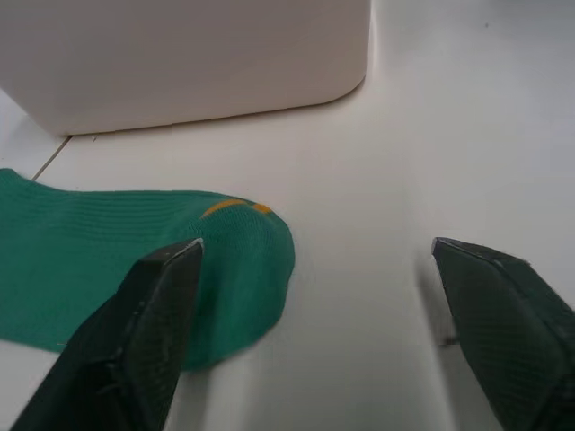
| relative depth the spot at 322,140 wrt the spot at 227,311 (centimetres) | 6.8 |
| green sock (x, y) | 108,252 |
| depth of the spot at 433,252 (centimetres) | 10.0 |
